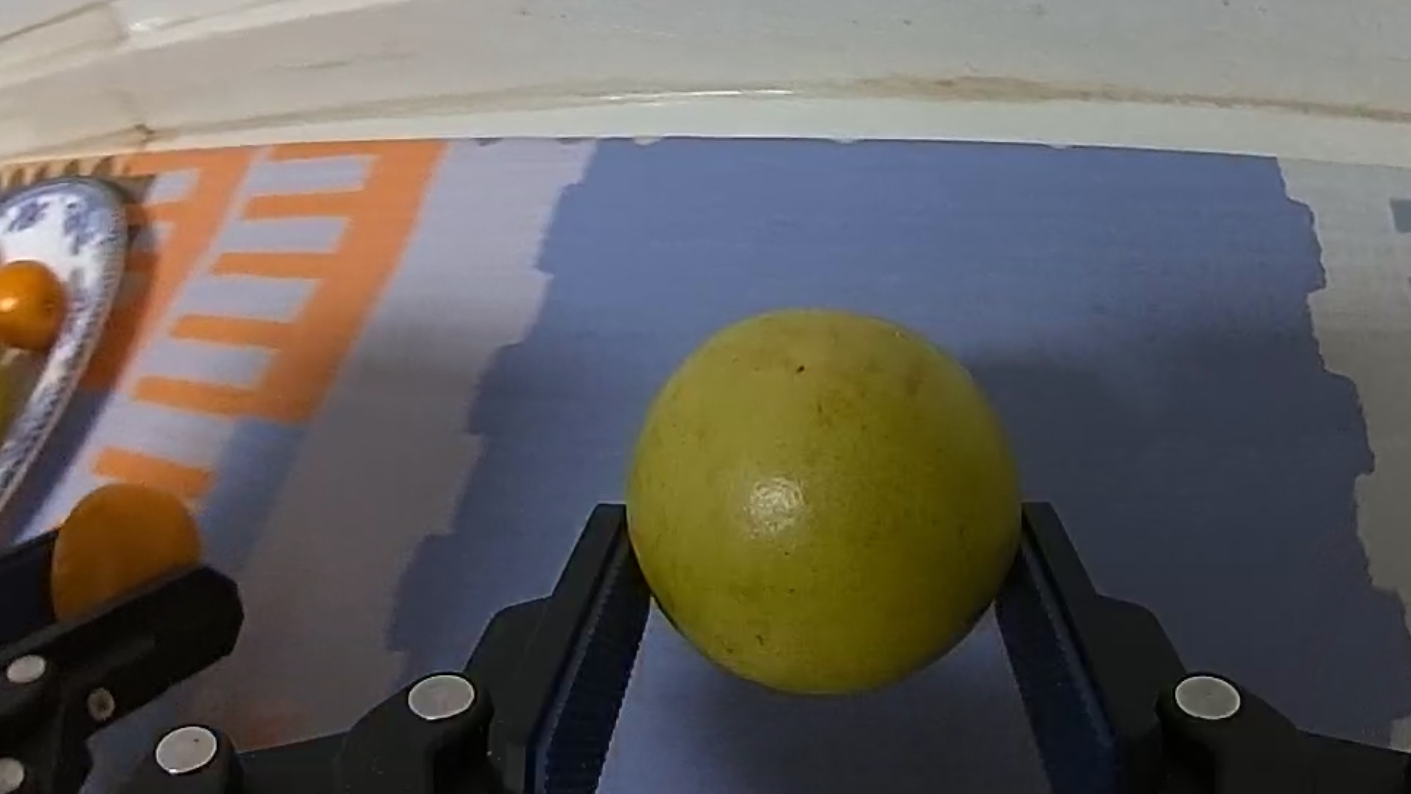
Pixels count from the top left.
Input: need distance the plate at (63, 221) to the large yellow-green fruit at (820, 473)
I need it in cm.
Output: roughly 33.9 cm
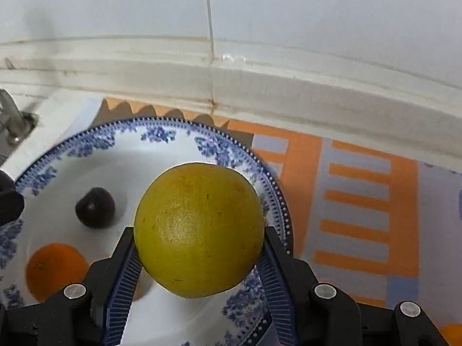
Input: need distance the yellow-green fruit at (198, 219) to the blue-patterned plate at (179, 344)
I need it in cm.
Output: roughly 9.4 cm
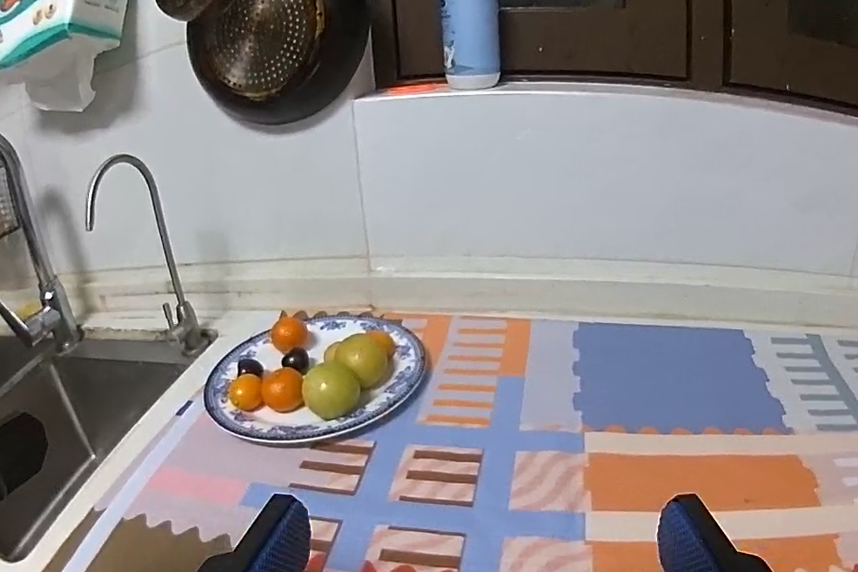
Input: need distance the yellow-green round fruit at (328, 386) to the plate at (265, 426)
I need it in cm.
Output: roughly 6.7 cm
